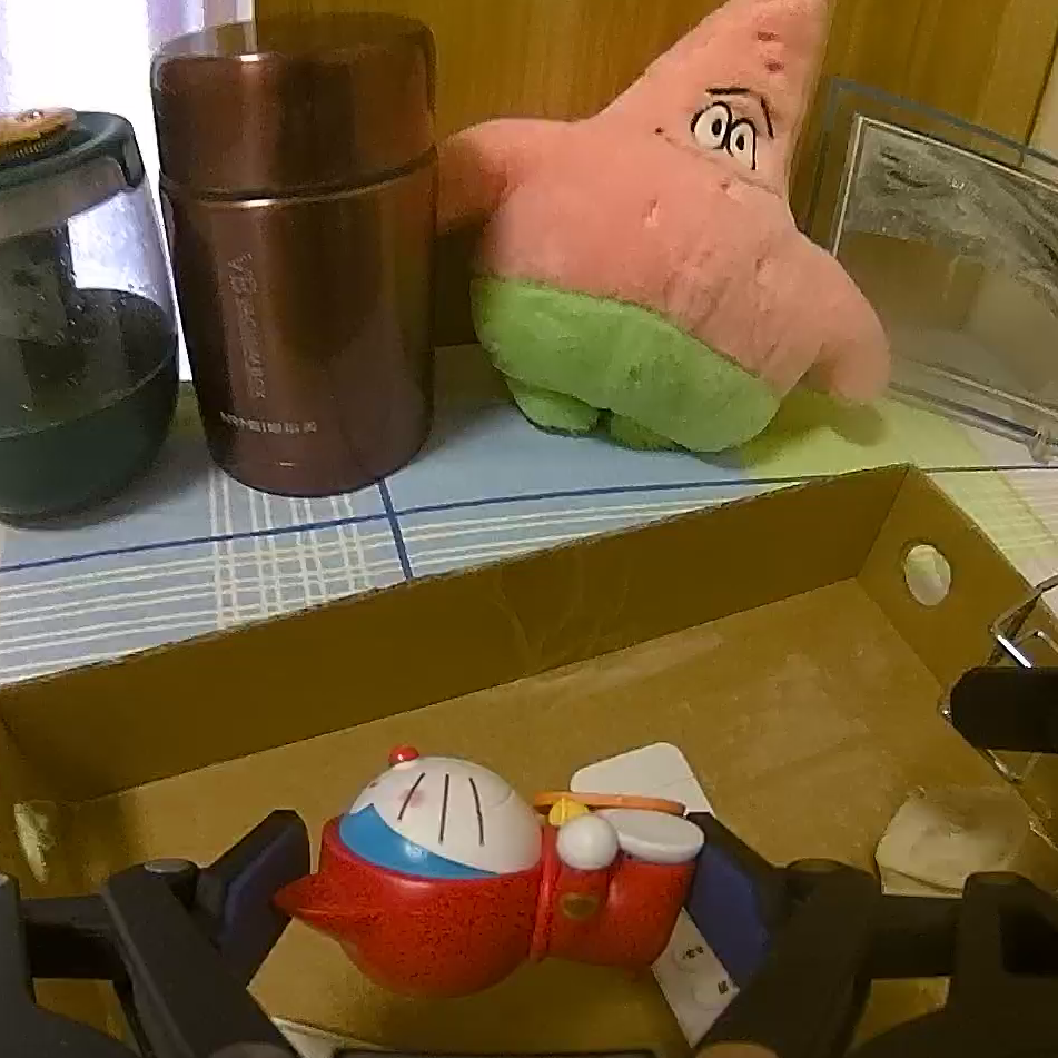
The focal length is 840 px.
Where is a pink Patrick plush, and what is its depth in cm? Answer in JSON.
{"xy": [656, 296], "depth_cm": 30.7}
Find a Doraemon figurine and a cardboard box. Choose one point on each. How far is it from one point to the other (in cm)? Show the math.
Doraemon figurine: pixel (439, 879), depth: about 12.3 cm
Cardboard box: pixel (761, 638), depth: about 31.1 cm
Offset in the image plane: about 11.6 cm
Depth offset = 31.1 - 12.3 = 18.8 cm
Distance = sqrt(offset in the image plane^2 + depth offset^2) = sqrt(11.6^2 + 18.8^2) = 22.1 cm
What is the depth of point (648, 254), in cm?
30.1
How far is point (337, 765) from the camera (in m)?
0.260
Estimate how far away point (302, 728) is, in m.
0.259
